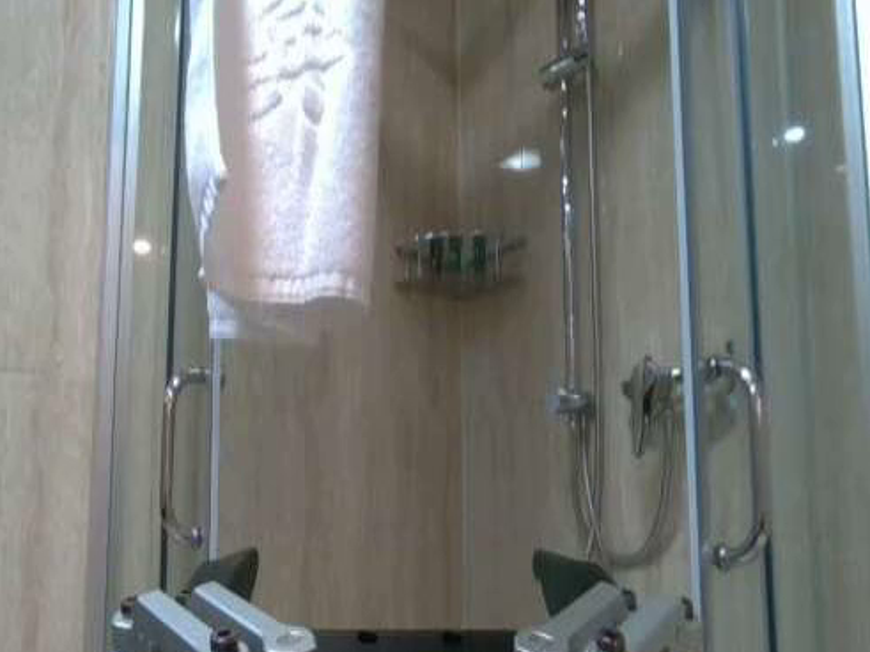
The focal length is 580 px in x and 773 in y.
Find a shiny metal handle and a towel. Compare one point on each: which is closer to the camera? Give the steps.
Shiny metal handle: pixel (190, 535), depth ≈ 68.3 cm
Towel: pixel (284, 13), depth ≈ 51.1 cm
Depths: 51.1 < 68.3
Closer to the camera: towel
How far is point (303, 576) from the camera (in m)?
1.24
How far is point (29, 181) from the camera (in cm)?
100.7
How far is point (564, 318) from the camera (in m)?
1.24
